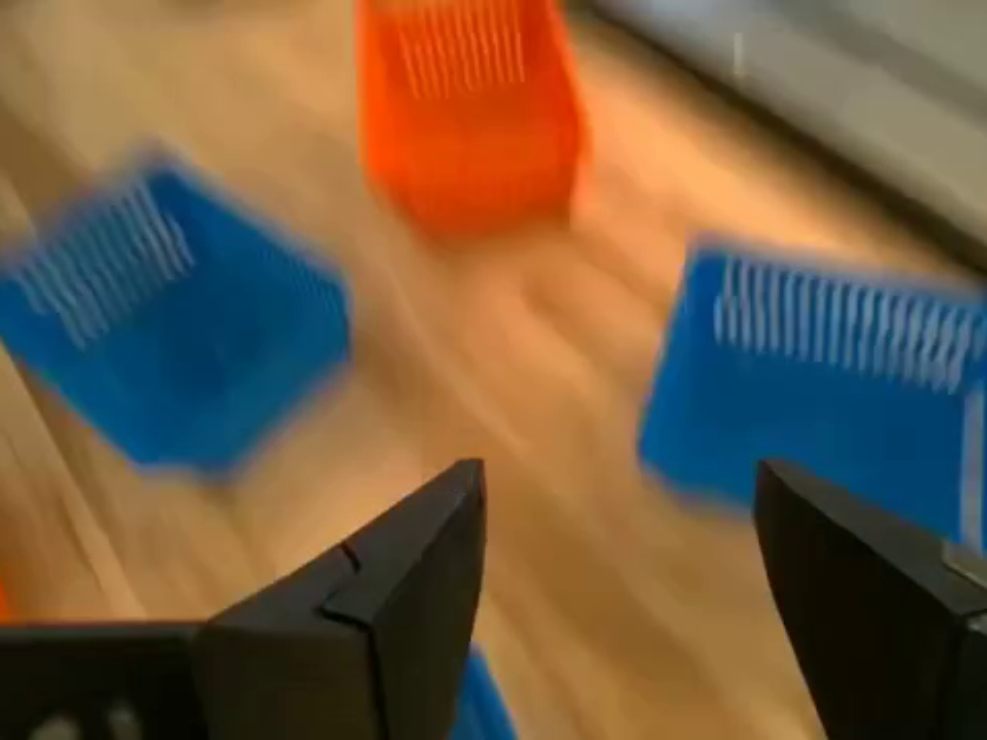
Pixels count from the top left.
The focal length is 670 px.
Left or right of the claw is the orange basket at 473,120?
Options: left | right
left
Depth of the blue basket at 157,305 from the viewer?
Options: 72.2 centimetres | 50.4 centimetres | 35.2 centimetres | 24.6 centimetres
35.2 centimetres
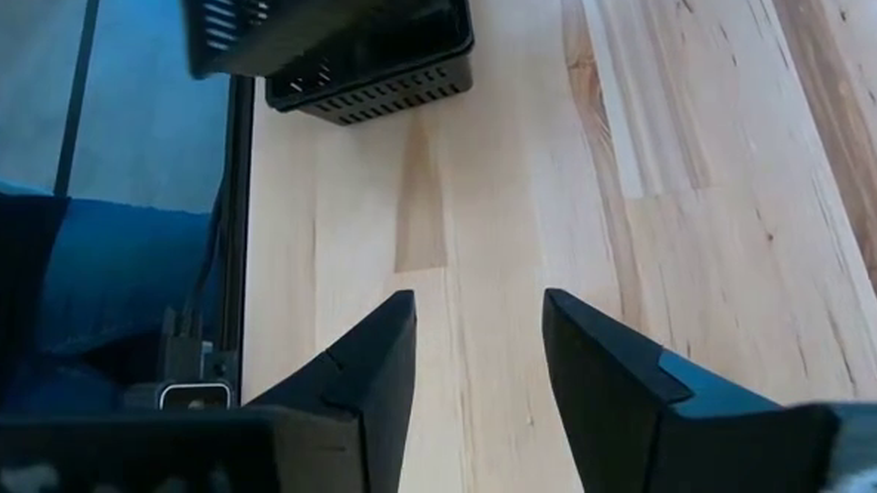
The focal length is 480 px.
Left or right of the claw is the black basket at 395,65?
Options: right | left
left
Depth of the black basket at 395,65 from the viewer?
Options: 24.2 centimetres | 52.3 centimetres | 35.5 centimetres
24.2 centimetres
